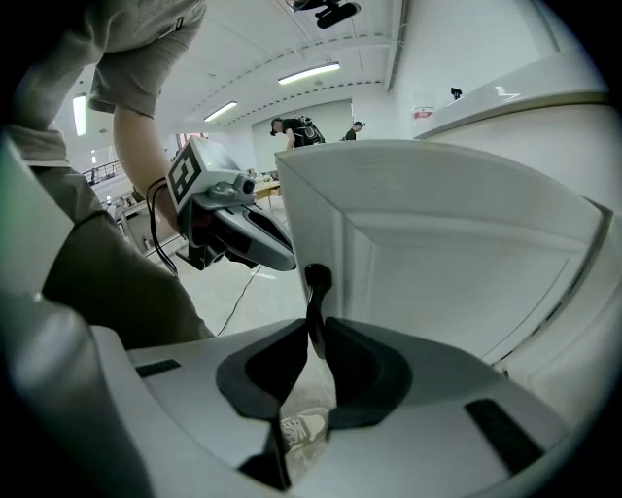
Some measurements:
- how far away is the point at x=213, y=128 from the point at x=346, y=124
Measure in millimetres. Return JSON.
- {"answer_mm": 4557}
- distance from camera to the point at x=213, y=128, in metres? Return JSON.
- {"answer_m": 3.762}
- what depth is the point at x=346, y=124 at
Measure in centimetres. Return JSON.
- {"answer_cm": 332.7}
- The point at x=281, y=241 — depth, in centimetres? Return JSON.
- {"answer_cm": 17.9}
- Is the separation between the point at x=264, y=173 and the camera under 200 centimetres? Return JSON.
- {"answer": false}
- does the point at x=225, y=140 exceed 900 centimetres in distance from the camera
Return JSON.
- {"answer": false}
